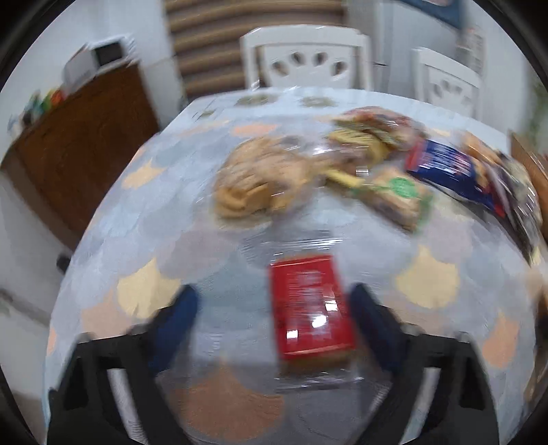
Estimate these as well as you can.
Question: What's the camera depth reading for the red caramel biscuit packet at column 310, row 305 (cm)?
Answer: 9.3

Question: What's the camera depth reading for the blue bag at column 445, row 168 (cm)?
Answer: 14.2

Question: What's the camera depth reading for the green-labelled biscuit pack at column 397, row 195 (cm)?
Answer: 13.0

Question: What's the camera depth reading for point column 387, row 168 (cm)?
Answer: 14.9

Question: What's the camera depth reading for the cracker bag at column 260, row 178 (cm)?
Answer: 13.0

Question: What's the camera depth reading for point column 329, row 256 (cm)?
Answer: 11.2

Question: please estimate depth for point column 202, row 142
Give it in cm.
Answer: 22.9

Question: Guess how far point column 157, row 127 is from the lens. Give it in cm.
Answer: 132.3

